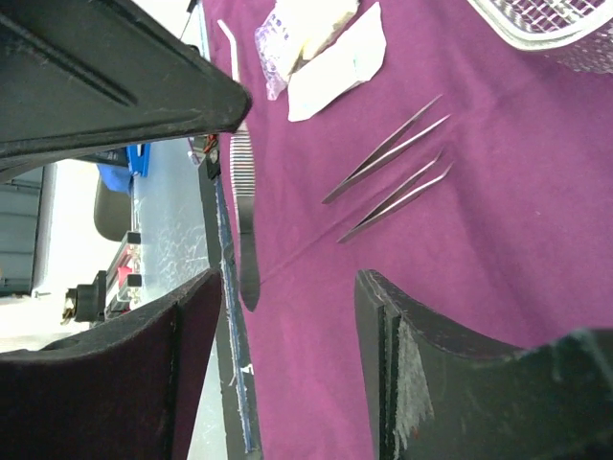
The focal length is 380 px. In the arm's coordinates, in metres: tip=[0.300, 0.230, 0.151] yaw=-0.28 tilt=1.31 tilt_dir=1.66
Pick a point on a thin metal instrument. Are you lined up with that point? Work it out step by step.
Thin metal instrument: at (241, 152)
Where the gripper would land, going straight down: (463, 291)
Gap right in the image: about 0.011 m (measured in the arm's xy plane; from this camera angle, the point appears left of the landing spot)
Gap up in the image: about 0.042 m
Image right, in the arm's axes = (cos(yaw), sin(yaw)) = (cos(-0.28), sin(-0.28)) = (0.961, -0.276)
Image up, in the arm's axes = (-sin(yaw), cos(yaw)) = (0.276, 0.961)
Move = gap right * image right + gap up * image up = 0.011 * (0.961, -0.276) + 0.042 * (0.276, 0.961) = (0.022, 0.037) m
New position = tip + move = (0.300, 0.230) + (0.022, 0.037) = (0.322, 0.267) m
Distance to move = sqrt(0.022^2 + 0.037^2) = 0.043 m
Lined up (within 0.02 m)? 0.043 >= 0.02, so no
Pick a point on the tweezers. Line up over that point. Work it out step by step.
Tweezers: at (381, 155)
Where the gripper would land, going straight down: (463, 291)
Gap right in the image: about -0.054 m
Gap up in the image: about 0.108 m
Image right, in the arm's axes = (cos(yaw), sin(yaw)) = (cos(-0.28), sin(-0.28)) = (0.961, -0.276)
Image up, in the arm's axes = (-sin(yaw), cos(yaw)) = (0.276, 0.961)
Move = gap right * image right + gap up * image up = -0.054 * (0.961, -0.276) + 0.108 * (0.276, 0.961) = (-0.022, 0.119) m
New position = tip + move = (0.300, 0.230) + (-0.022, 0.119) = (0.278, 0.349) m
Distance to move = sqrt((-0.022)^2 + 0.119^2) = 0.121 m
Lined up to begin with (within 0.02 m)? 0.121 >= 0.02, so no
